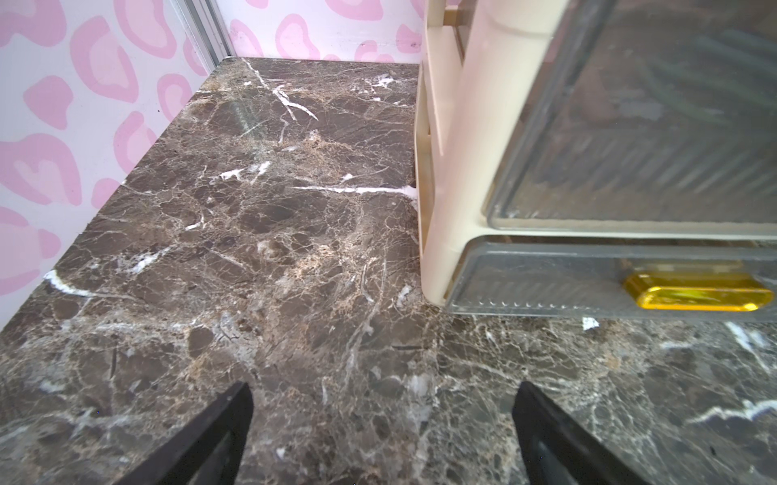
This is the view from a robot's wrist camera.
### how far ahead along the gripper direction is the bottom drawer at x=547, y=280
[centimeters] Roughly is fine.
Only counting the approach direction, the bottom drawer at x=547, y=280 is forward of the fingertip plane by 4cm.

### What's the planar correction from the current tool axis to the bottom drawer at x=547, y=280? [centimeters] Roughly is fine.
Depth aside, aligning with the bottom drawer at x=547, y=280 needs a move of 8cm to the right and 2cm up.

